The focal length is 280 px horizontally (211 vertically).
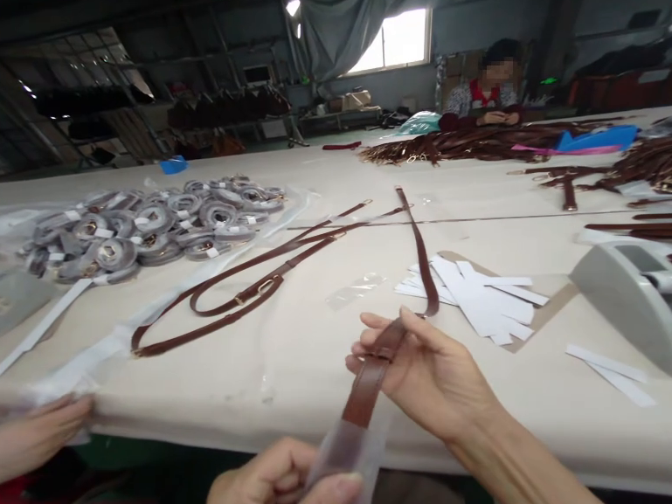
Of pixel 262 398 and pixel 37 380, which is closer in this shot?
pixel 262 398

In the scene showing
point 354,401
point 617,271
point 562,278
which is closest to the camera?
point 354,401

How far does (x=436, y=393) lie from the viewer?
0.241 metres

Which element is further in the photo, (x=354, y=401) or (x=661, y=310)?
(x=661, y=310)

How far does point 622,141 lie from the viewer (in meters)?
0.976

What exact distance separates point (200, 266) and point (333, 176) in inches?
29.39

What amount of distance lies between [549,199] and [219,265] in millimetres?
858

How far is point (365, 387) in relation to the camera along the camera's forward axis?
212mm

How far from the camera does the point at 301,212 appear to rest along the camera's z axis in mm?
862

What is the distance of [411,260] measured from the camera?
1.931 ft

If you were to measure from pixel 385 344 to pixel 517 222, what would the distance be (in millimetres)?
599

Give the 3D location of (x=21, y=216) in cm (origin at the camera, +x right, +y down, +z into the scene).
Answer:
(-91.3, -13.6, 77.5)

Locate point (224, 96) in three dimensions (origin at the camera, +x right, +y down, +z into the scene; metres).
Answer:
(-1.435, -2.659, 3.438)

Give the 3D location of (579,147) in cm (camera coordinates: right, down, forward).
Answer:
(87.1, -50.4, 102.1)

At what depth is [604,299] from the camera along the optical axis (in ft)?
1.352

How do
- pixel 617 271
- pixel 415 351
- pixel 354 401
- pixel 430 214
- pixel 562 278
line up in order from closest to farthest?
pixel 354 401
pixel 415 351
pixel 617 271
pixel 562 278
pixel 430 214

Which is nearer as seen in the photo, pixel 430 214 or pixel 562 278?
pixel 562 278

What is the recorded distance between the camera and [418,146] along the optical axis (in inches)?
48.19

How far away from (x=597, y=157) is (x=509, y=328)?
95.1 centimetres

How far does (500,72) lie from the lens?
1398 millimetres

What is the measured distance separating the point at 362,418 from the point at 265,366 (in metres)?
0.249

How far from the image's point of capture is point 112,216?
2.251 feet

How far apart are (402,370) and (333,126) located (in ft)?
20.748
